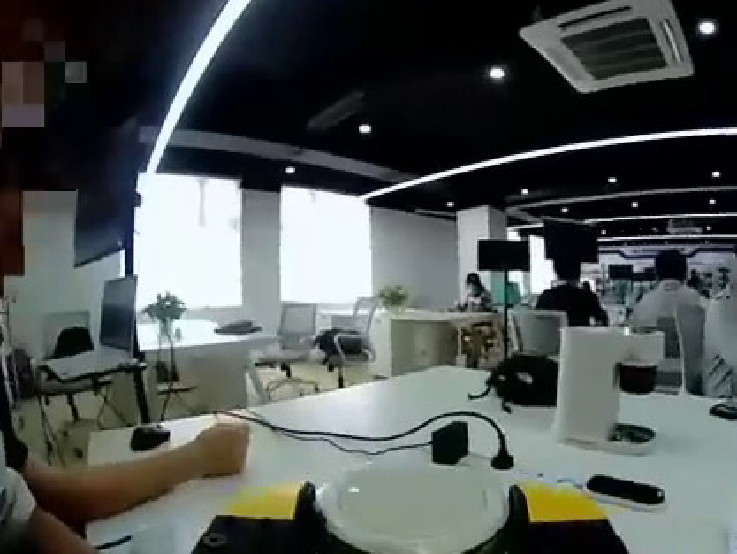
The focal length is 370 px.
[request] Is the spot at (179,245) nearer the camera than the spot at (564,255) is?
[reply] no
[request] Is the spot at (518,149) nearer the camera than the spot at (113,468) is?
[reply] no
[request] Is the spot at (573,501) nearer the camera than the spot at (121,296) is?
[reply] yes
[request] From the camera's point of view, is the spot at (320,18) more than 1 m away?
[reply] yes
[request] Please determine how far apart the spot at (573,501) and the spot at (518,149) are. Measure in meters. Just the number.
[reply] 5.07
